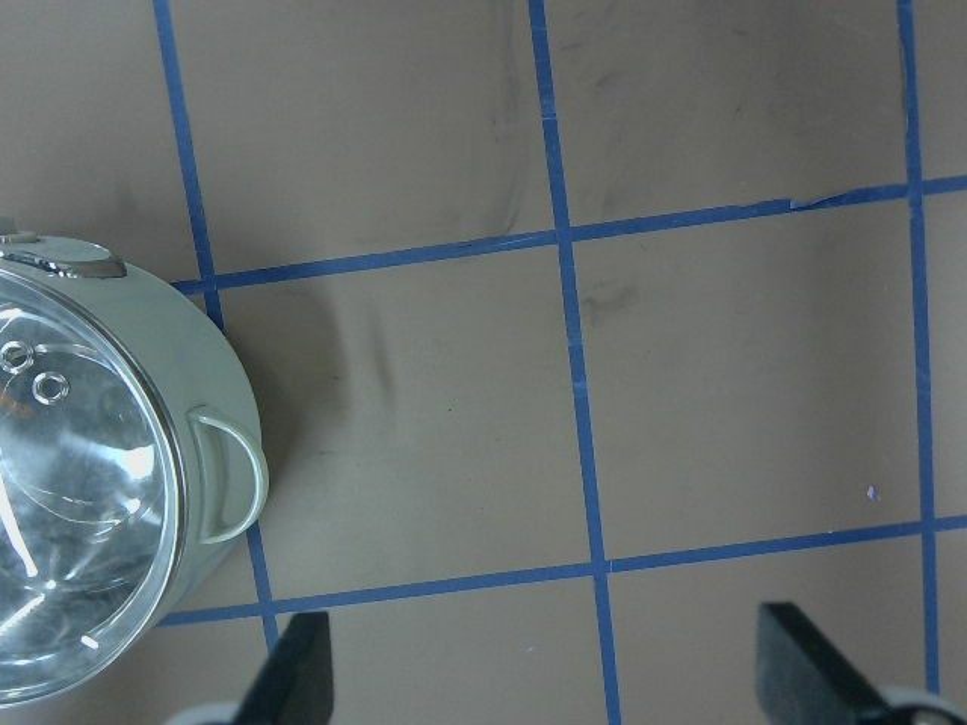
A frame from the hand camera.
sideways move needed to align with the pot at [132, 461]? In m, please.
Answer:
0.238 meters to the left.
Is the gap between the fingertips and the lid smaller than 0.2 meters?
Answer:
No.
How far to go forward till I'm level with the pot? In m, please.
Answer:
0.283 meters.
